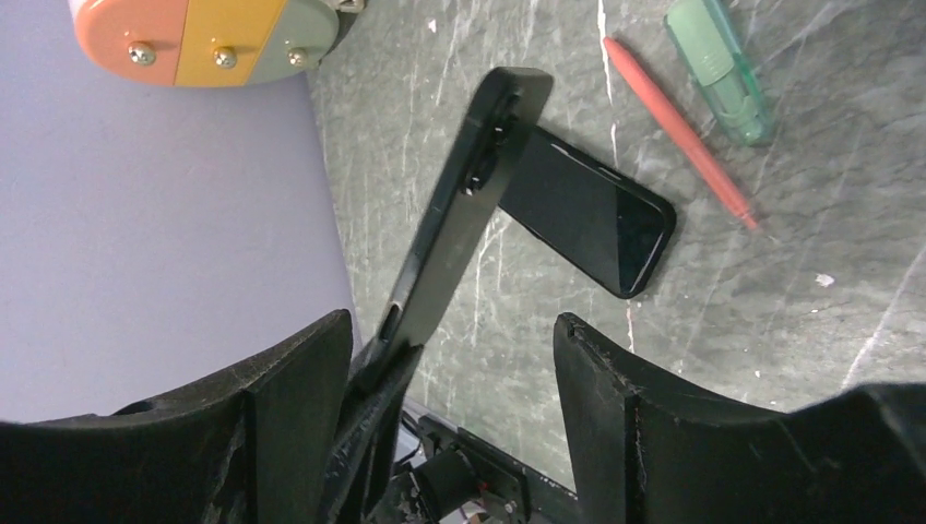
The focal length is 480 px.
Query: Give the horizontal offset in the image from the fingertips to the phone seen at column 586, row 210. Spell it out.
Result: Right: eight centimetres.
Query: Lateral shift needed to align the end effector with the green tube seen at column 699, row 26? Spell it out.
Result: Right: twelve centimetres.
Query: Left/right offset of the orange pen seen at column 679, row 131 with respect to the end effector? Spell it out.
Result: Right: twelve centimetres.
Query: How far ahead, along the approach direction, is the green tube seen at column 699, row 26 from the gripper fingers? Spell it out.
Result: Seventeen centimetres.
